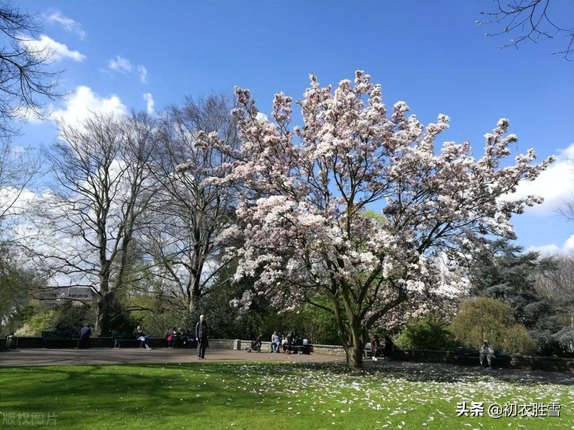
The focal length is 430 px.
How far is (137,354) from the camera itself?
1752cm

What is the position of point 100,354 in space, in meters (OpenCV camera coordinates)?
(-7.18, 5.35, 16.70)

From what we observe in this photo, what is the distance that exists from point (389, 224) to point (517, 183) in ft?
13.1

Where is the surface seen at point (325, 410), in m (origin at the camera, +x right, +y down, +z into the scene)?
(0.68, 3.44, 7.64)

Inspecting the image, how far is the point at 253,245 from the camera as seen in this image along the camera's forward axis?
45.0ft

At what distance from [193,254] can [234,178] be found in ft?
48.6

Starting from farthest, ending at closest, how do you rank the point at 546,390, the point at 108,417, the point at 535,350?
1. the point at 535,350
2. the point at 546,390
3. the point at 108,417

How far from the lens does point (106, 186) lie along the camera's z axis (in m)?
28.5

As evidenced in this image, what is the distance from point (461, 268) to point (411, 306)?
259 centimetres

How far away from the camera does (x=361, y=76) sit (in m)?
14.3

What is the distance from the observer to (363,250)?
1314 centimetres

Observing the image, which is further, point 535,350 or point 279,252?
point 535,350

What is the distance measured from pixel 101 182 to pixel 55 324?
9.94 meters

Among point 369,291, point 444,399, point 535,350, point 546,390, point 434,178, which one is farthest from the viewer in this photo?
point 535,350

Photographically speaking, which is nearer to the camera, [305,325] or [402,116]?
[402,116]

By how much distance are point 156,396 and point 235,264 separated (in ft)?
64.3

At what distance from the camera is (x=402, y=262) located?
40.5ft

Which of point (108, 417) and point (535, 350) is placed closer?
point (108, 417)

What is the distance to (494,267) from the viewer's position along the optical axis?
3050cm

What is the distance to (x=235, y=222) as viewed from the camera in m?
23.6

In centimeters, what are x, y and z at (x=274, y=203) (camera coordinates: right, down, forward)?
(-34, -32, 1181)

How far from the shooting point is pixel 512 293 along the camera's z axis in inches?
1201

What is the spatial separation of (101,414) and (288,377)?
555 centimetres
